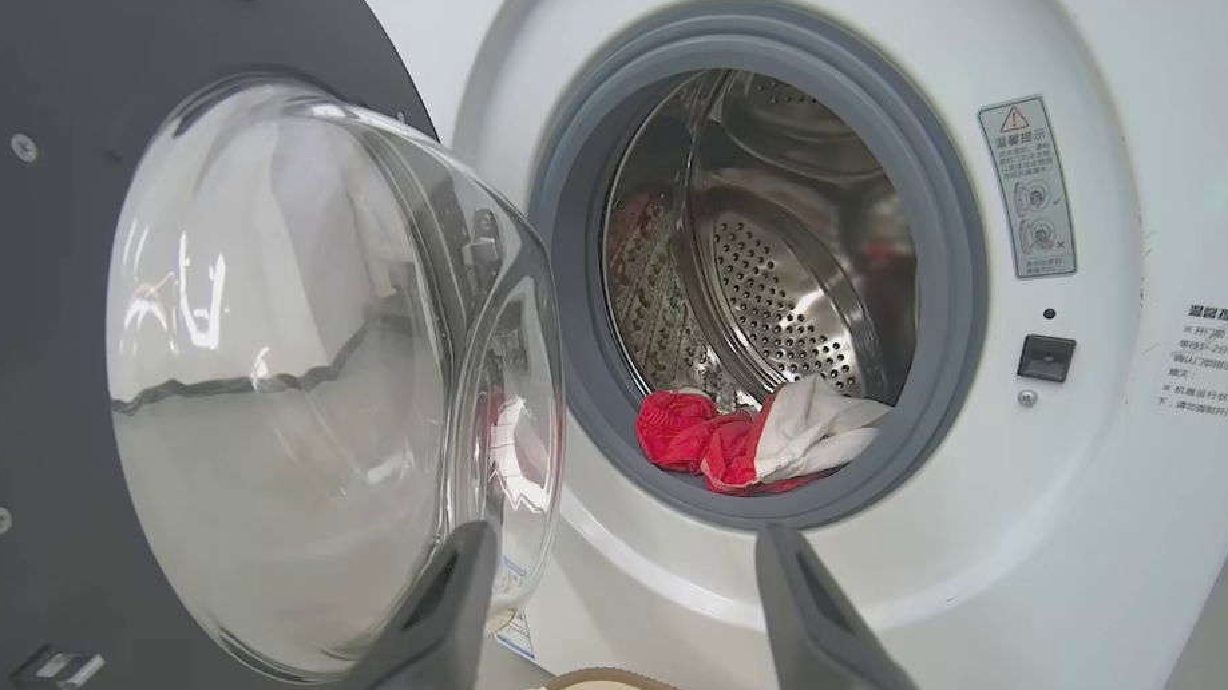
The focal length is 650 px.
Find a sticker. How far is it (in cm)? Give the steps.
Pixel: (1017, 126)
Edge pixels: (1010, 103), (1052, 275)
Span in the image = √((1052 − 1010)² + (275 − 103)²) = 177 px
True span ≈ 8.1 cm
Depth = focal length × true span / span in the image = 650 × 8.1 / 177 = 29.7 cm
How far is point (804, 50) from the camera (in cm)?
33.3
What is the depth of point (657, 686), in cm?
55.9
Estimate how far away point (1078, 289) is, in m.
0.299
